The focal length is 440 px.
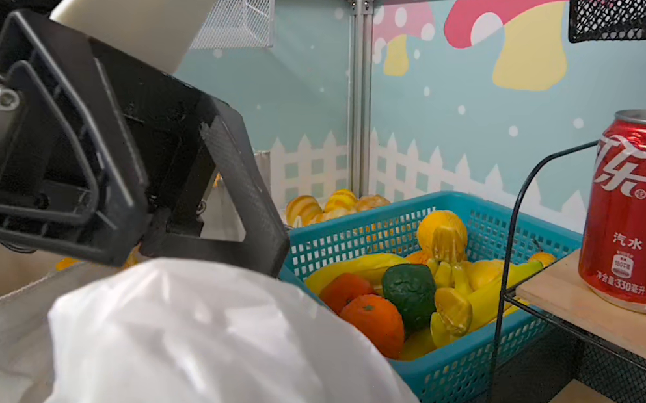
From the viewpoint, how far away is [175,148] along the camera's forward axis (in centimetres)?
18.1

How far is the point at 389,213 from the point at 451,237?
9.3 centimetres

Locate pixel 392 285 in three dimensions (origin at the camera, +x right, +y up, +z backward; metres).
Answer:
(0.071, -0.081, -0.477)

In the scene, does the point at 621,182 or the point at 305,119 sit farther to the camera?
the point at 305,119

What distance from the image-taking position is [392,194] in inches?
34.64

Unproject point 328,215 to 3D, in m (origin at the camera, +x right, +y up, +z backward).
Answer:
(0.006, -0.021, -0.787)

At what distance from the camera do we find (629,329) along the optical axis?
28.9 cm

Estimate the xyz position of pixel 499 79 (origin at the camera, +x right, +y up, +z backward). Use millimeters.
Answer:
(246, 163, -627)

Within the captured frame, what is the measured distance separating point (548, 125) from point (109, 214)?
0.584 m

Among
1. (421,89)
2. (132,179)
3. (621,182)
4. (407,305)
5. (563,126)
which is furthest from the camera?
(421,89)

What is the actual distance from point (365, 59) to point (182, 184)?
748mm

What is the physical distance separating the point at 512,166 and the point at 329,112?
0.383 meters

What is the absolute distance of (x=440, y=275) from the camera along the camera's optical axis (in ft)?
1.728

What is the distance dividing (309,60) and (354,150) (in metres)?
0.204

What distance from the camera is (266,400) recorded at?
65 mm

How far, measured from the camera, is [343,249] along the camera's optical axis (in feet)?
1.976

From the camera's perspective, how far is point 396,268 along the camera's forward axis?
494mm

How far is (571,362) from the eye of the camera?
1.495ft

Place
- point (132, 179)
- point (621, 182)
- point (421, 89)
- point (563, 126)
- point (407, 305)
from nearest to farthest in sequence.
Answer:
1. point (132, 179)
2. point (621, 182)
3. point (407, 305)
4. point (563, 126)
5. point (421, 89)

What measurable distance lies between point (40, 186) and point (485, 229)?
0.609m

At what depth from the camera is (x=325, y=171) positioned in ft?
3.038

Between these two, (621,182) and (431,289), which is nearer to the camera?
(621,182)

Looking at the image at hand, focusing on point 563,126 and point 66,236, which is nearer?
point 66,236
